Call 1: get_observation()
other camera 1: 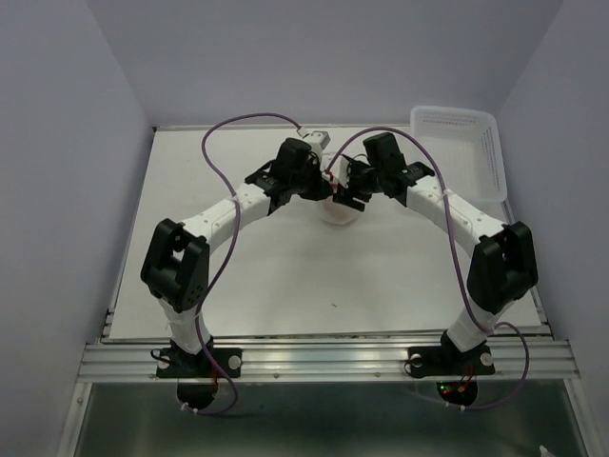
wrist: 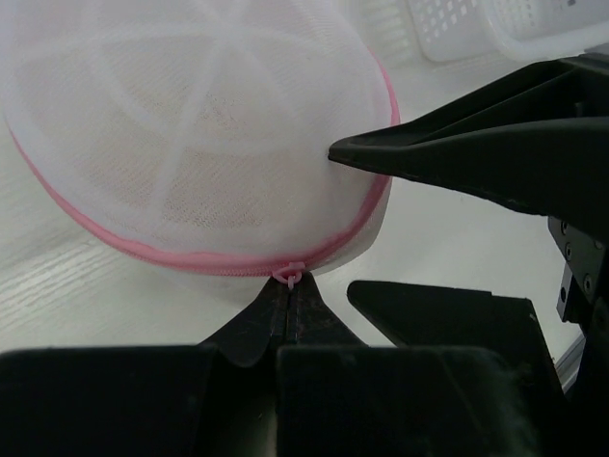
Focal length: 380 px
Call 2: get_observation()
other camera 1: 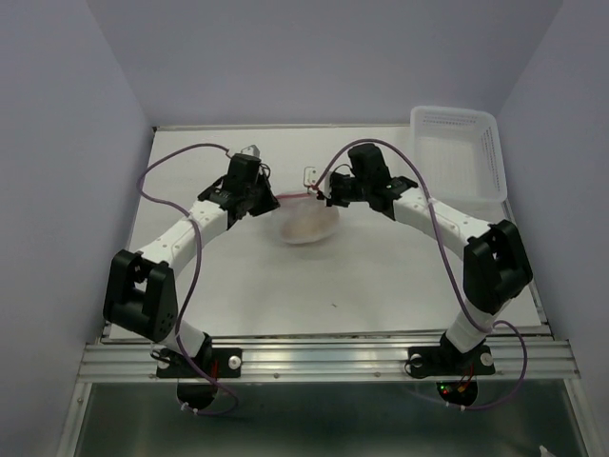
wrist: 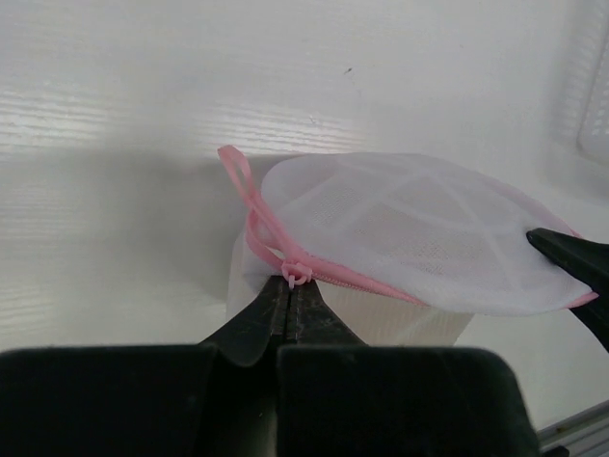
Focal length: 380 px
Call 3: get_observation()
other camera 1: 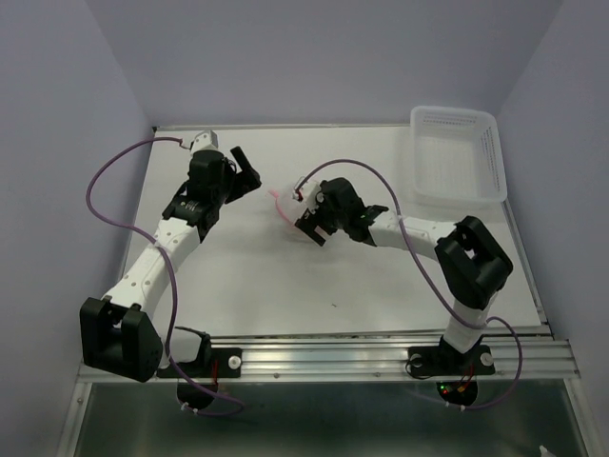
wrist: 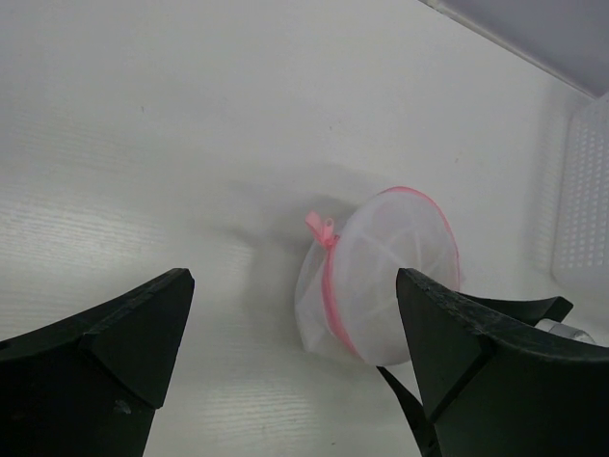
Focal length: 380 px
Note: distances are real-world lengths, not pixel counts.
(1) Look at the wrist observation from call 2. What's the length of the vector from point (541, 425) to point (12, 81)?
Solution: 63.9 cm
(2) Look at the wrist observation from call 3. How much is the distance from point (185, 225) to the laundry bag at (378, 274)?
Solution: 16.8 cm
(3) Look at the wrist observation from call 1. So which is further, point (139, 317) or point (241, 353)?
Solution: point (139, 317)
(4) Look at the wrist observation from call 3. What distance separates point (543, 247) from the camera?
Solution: 53.3 cm
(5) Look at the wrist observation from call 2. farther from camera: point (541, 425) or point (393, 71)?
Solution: point (541, 425)
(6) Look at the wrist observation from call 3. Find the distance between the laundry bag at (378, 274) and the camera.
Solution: 29.0 cm
